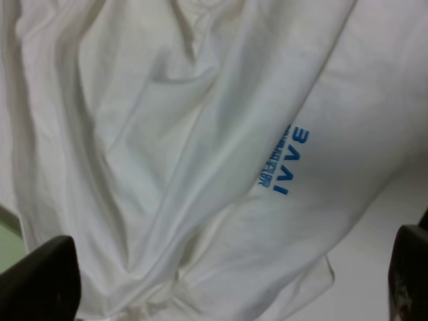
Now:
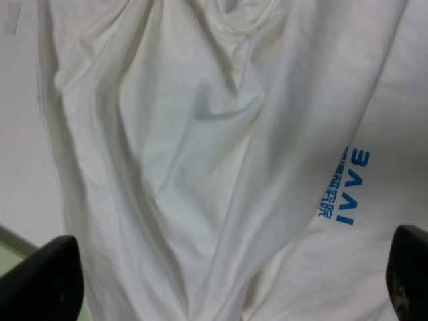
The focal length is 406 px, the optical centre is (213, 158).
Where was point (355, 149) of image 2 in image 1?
[296, 127]
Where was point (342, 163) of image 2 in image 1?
[283, 139]
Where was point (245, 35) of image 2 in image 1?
[208, 8]
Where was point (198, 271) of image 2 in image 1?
[141, 227]
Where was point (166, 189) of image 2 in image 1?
[117, 147]
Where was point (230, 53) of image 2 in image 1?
[192, 23]
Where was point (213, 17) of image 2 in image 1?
out of view
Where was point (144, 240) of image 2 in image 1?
[91, 193]
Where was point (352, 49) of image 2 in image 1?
[304, 34]
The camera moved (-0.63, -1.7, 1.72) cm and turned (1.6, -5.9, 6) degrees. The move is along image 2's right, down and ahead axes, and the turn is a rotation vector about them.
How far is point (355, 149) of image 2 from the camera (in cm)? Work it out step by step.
Match in image 1: (296, 127)
Lens distortion: small
Without the rotation = (296, 127) rotated by (-1.6, 5.9, -6) degrees = (337, 127)
Parallax in y = 127 - 149 = -22 px
Pixels from centre = 127 - 158 = -31 px
Depth = (focal length × move down - pixels from centre × move ahead) / parallax = (406 × (-1.7) - (-31) × 1.72) / (-22) = (-690.2 - (-53.32)) / (-22) = -636.88 / (-22) = 28.9 cm
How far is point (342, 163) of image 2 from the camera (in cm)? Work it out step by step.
Match in image 1: (283, 139)
Lens distortion: small
Without the rotation = (283, 139) rotated by (-1.6, 5.9, -6) degrees = (325, 140)
Parallax in y = 140 - 163 = -23 px
Pixels from centre = 140 - 158 = -18 px
Depth = (focal length × move down - pixels from centre × move ahead) / parallax = (406 × (-1.7) - (-18) × 1.72) / (-23) = (-690.2 - (-30.96)) / (-23) = -659.24 / (-23) = 28.7 cm
